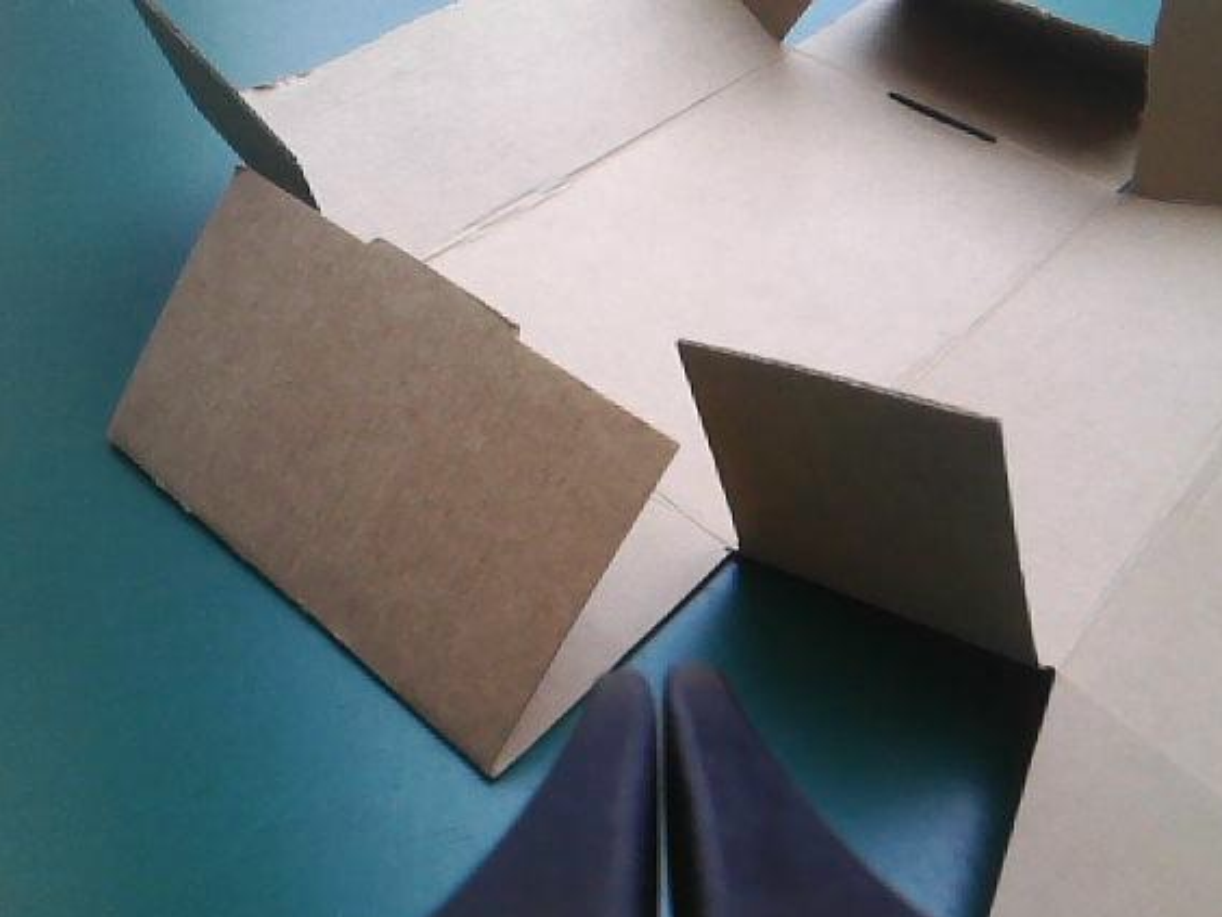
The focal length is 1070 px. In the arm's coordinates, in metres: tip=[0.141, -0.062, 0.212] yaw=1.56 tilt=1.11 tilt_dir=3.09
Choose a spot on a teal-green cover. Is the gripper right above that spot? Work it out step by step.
Teal-green cover: at (94, 759)
Going straight down, the gripper lands: below the image
Offset right in the image ≈ -0.133 m
Offset up in the image ≈ 0.081 m
Image right, in the arm's axes = (cos(yaw), sin(yaw)) = (cos(1.56), sin(1.56)) = (0.011, 1.000)
Image up, in the arm's axes = (-sin(yaw), cos(yaw)) = (-1.000, 0.011)
Move = offset right × image right + offset up × image up = -0.133 × (0.011, 1.000) + 0.081 × (-1.000, 0.011) = (-0.082, -0.132) m
Goal = tip + move = (0.141, -0.062) + (-0.082, -0.132) = (0.059, -0.194) m
Length of the move = √((-0.082)² + (-0.132)²) = 0.155 m
Lined up (within 0.02 m)? 0.155 ≥ 0.02, so no
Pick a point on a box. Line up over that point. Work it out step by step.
Box: at (830, 217)
Going straight down, the gripper lands: below the image
Offset right in the image ≈ 0.095 m
Offset up in the image ≈ 0.337 m
Image right, in the arm's axes = (cos(yaw), sin(yaw)) = (cos(1.56), sin(1.56)) = (0.011, 1.000)
Image up, in the arm's axes = (-sin(yaw), cos(yaw)) = (-1.000, 0.011)
Move = offset right × image right + offset up × image up = 0.095 × (0.011, 1.000) + 0.337 × (-1.000, 0.011) = (-0.336, 0.099) m
Goal = tip + move = (0.141, -0.062) + (-0.336, 0.099) = (-0.195, 0.037) m
Length of the move = √((-0.336)² + 0.099²) = 0.350 m
Lined up to begin with (within 0.02 m)? 0.350 ≥ 0.02, so no
